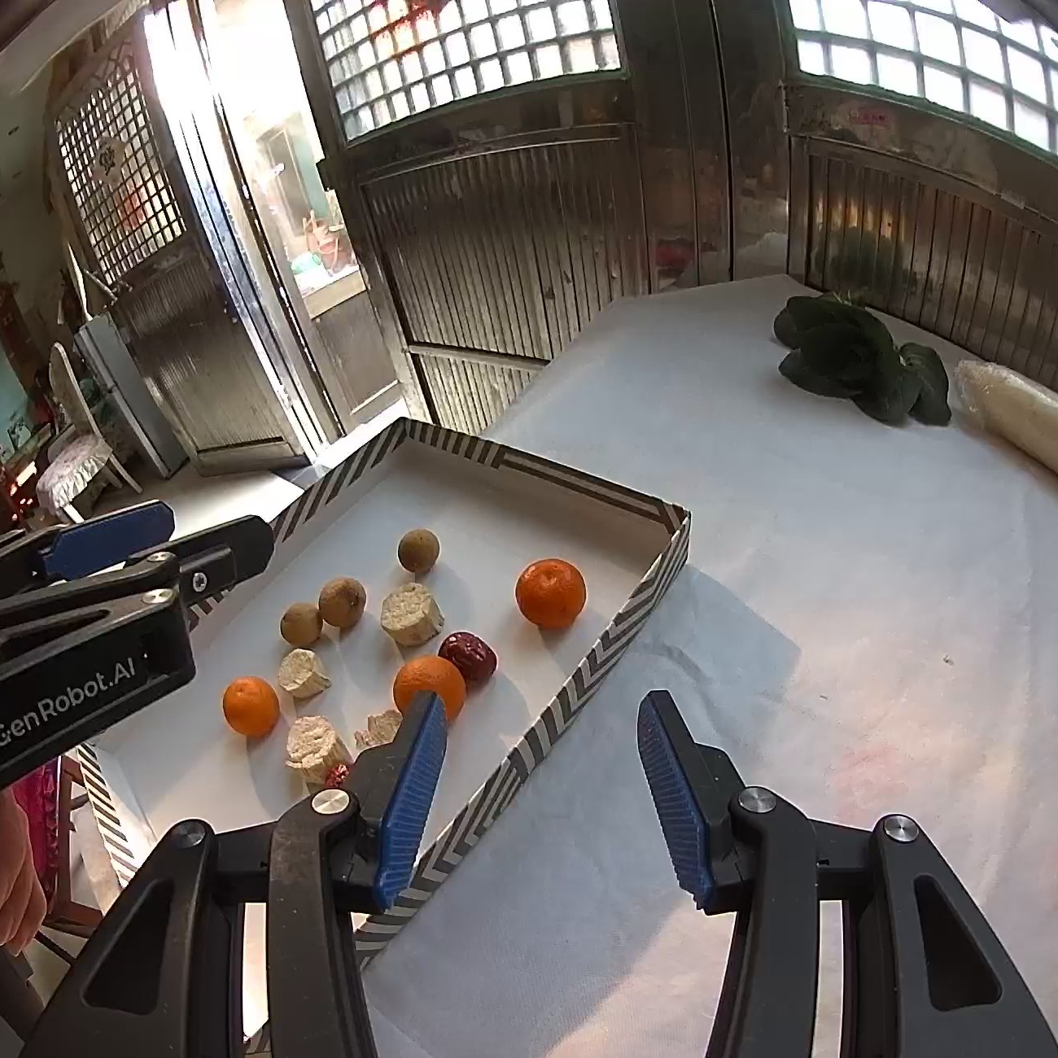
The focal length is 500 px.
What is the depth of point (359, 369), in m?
1.893
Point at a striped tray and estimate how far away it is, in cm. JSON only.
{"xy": [676, 523], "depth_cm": 24.9}
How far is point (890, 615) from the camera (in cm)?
22.0
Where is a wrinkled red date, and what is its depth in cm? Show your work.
Position in the image: (469, 652)
Edge pixels: (449, 635), (490, 676)
Size in the image = √((490 − 449)² + (676 − 635)²) = 58 px
True size ≈ 2.7 cm
Distance from the camera = focal length × true size ÷ size in the image = 500 × 2.7 ÷ 58 = 23.3 cm
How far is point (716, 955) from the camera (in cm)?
14.3
